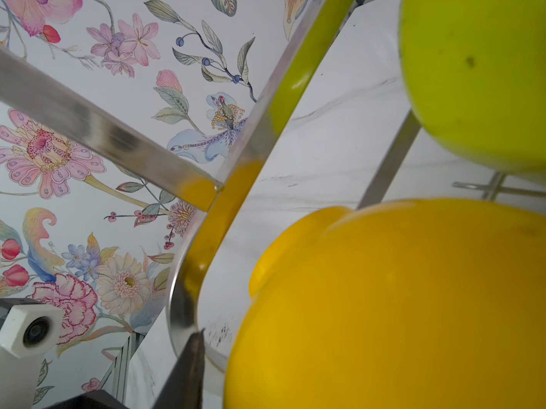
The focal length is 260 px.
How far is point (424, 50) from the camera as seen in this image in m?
0.085

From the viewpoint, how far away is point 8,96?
0.059 metres

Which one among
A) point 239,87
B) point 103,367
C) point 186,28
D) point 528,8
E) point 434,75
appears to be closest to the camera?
point 528,8

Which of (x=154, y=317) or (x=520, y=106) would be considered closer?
(x=520, y=106)

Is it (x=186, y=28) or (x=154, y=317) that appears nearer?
(x=186, y=28)

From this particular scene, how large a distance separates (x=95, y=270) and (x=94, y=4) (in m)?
0.420

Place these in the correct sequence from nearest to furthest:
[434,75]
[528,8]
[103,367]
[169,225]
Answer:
[528,8] < [434,75] < [169,225] < [103,367]

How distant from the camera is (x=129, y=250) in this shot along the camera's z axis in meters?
0.469

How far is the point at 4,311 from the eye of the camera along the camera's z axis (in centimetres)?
16.8

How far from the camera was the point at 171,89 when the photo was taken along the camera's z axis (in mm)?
401

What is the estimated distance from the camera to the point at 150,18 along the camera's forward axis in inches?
13.95

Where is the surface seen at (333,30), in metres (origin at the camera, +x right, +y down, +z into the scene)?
(0.023, -0.065, 0.107)

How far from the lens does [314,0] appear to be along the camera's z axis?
11.0cm

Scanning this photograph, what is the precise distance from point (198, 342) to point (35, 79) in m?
0.089

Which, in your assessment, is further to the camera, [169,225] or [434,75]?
[169,225]

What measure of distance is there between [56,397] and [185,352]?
0.739m

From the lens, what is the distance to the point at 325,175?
29.7 centimetres

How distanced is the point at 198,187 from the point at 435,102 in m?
0.082

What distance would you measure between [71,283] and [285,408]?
1.857ft

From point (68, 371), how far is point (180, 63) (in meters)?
0.647

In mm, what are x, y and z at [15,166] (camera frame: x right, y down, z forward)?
(-405, -56, 343)

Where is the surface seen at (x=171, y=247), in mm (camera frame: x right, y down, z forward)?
(-211, 83, 504)

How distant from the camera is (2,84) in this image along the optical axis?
5.8cm
